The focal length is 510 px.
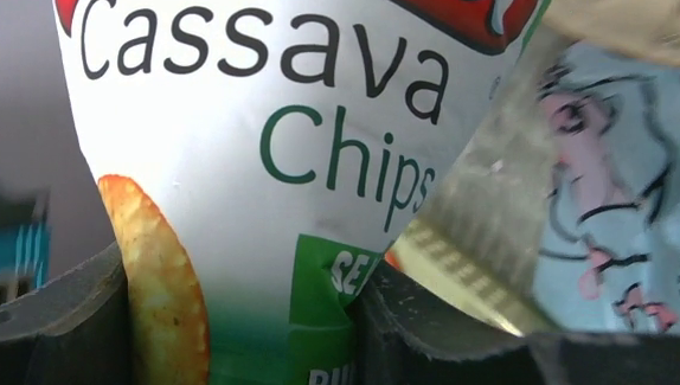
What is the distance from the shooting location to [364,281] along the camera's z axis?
0.302ft

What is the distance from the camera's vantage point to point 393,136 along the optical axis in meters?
0.09

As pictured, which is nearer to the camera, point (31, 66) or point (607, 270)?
point (607, 270)

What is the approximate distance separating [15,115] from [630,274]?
584 mm

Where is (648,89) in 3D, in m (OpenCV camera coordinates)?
(0.208, -0.071, 0.370)

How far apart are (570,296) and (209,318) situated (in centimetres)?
35.4

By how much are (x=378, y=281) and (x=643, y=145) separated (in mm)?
341

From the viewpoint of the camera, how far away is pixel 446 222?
47.5cm

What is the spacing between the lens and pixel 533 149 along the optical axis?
432 mm

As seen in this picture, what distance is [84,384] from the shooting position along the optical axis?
70 mm

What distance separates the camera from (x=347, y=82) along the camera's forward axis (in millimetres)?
80

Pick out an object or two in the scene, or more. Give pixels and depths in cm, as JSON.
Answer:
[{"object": "light-blue plastic bag", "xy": [650, 198], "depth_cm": 35.6}]

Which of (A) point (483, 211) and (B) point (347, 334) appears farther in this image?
(A) point (483, 211)

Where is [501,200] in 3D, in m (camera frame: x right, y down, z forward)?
(0.133, 0.006, 0.449)

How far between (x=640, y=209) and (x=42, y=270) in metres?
0.38

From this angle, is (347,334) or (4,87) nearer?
(347,334)

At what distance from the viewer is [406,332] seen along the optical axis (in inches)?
2.78

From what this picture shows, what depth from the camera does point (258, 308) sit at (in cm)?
8.6
